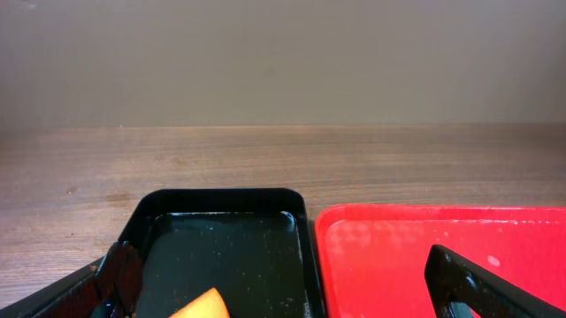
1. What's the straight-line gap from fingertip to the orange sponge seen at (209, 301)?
16.0 cm
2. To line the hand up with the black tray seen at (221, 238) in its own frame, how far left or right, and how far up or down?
left 7.1 cm; down 15.3 cm
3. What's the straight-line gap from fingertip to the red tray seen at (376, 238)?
26.9 cm
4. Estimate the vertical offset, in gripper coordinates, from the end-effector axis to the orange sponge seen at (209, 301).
down 12.6 cm
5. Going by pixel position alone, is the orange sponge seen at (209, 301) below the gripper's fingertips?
yes
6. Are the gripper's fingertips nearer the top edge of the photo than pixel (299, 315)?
yes
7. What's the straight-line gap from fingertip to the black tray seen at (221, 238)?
24.9 cm
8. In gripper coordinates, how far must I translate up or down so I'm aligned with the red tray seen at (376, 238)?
down 15.9 cm
